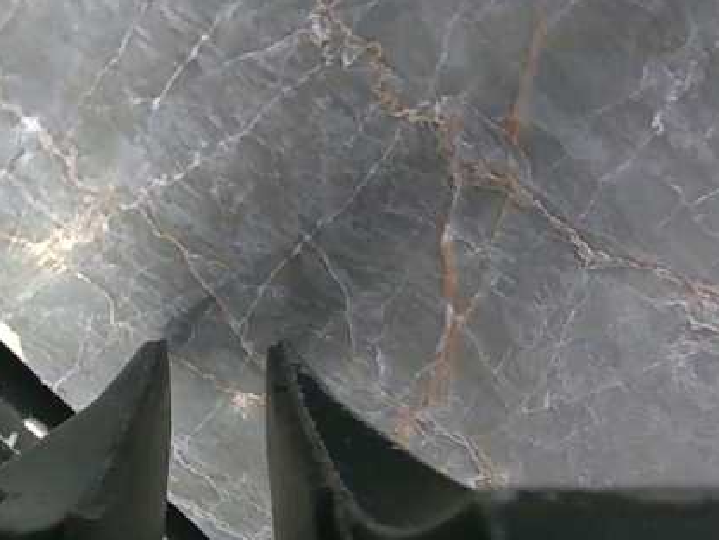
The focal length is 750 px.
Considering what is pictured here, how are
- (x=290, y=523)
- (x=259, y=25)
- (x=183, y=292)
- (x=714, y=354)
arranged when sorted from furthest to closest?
(x=714, y=354) → (x=183, y=292) → (x=259, y=25) → (x=290, y=523)

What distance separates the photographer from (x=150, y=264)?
0.141 meters

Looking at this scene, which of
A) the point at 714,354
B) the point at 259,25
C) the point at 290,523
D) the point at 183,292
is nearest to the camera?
the point at 290,523

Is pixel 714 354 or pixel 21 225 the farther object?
pixel 714 354

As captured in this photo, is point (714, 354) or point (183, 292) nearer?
point (183, 292)

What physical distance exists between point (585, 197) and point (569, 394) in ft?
0.149

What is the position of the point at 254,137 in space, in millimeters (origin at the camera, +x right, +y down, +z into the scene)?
(-19, -24, 133)

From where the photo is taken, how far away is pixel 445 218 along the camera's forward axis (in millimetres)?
146

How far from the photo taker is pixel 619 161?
0.478ft

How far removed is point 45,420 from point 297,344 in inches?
2.31

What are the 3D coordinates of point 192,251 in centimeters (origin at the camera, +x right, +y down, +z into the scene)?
(-3.2, -0.4, 14.1)

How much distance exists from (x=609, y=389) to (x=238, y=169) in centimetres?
9.3

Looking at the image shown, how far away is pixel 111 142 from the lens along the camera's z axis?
12.9cm

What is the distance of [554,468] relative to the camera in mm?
179

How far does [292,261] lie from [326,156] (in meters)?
0.022

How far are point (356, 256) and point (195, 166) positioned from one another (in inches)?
1.41

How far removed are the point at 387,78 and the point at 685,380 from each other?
0.308 ft

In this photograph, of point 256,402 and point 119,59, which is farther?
point 256,402

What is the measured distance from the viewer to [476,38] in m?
0.131

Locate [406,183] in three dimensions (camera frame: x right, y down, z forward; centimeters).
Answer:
(0.8, -1.6, 14.1)

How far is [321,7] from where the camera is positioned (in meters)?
0.125

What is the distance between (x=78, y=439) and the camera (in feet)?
0.292

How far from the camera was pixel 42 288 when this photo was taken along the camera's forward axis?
0.140 meters
